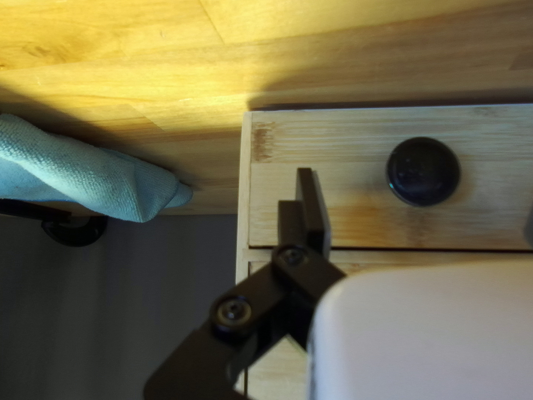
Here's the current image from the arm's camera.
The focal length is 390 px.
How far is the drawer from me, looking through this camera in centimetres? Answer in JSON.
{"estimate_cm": 20.1}

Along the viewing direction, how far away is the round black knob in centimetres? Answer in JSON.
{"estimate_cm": 17.9}

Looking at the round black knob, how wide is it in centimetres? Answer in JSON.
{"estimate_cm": 3.3}

